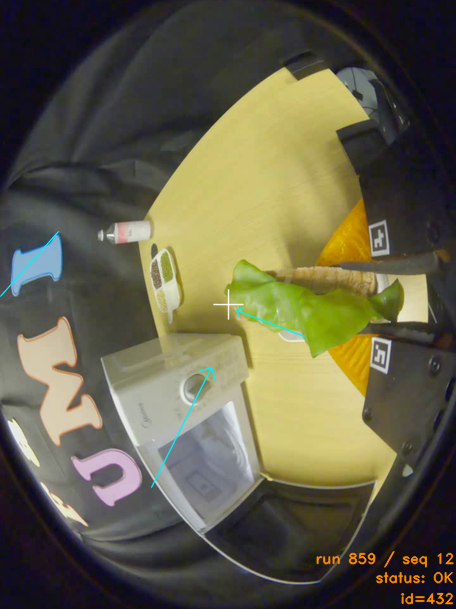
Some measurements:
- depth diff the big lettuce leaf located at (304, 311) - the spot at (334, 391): -138 millimeters
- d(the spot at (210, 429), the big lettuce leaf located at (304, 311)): 458 millimeters
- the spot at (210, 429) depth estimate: 430 millimeters
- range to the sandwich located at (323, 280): 106 millimeters
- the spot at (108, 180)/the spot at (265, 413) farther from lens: The spot at (108, 180)
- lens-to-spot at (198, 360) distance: 272 millimeters
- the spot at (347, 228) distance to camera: 87 millimeters
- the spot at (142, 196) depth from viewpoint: 659 millimeters
